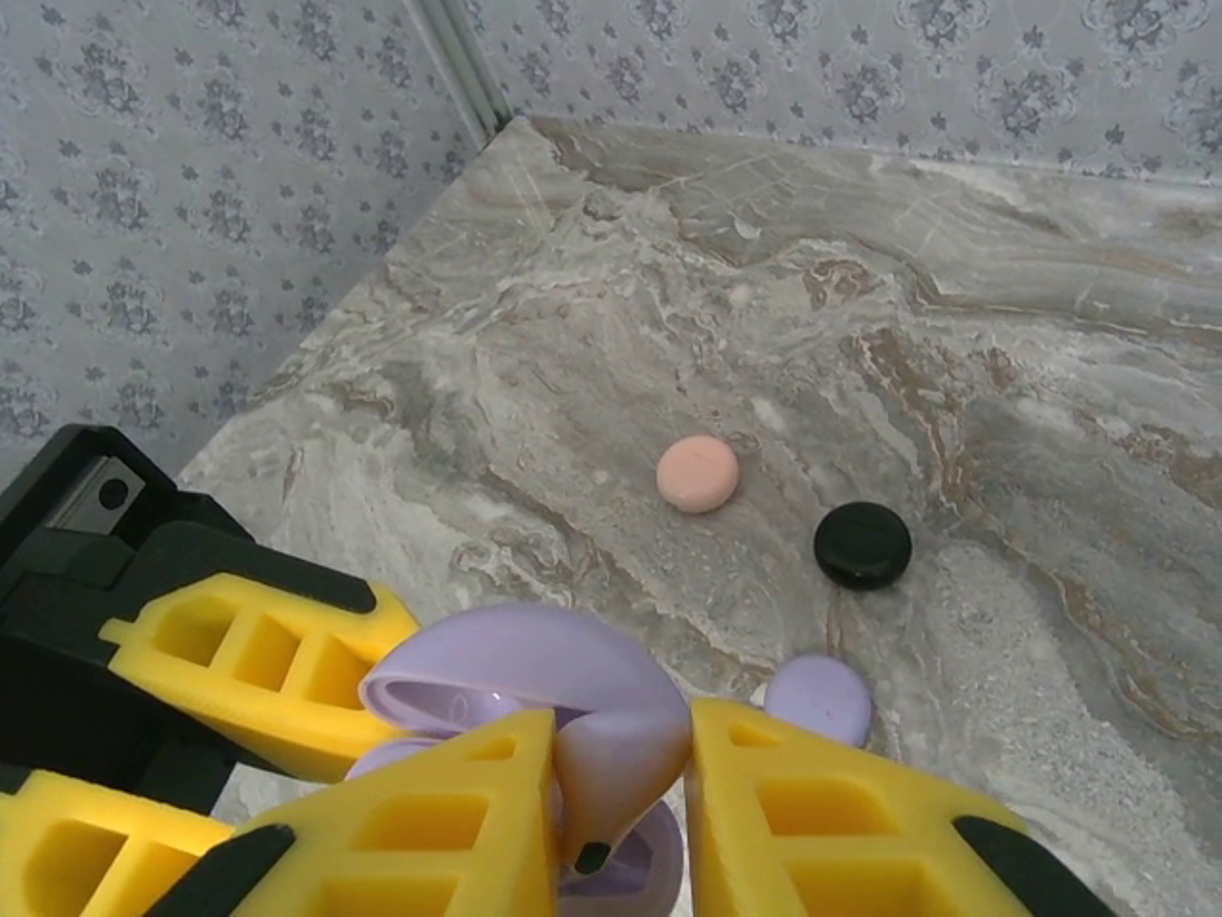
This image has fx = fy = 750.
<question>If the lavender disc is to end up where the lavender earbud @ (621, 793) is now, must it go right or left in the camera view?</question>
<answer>left</answer>
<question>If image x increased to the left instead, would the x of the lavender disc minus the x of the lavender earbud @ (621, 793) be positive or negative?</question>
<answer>negative</answer>
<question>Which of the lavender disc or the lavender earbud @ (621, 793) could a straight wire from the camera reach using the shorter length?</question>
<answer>the lavender earbud</answer>
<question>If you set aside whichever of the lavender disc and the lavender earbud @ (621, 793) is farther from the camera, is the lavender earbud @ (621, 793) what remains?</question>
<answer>yes</answer>
